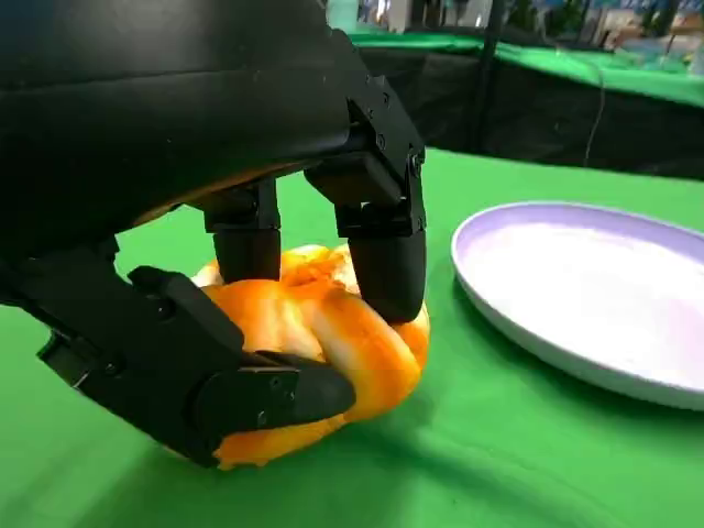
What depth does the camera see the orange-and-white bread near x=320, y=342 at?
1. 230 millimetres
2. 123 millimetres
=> 2
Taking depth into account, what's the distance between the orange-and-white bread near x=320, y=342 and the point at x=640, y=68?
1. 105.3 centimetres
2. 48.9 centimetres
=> 1
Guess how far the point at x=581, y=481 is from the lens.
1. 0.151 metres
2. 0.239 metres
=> 1
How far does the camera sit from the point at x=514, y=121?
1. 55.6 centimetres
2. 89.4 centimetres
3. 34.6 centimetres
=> 2
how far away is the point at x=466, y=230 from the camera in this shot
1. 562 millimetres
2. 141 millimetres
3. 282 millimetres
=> 3
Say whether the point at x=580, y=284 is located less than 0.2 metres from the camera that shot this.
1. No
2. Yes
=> 1
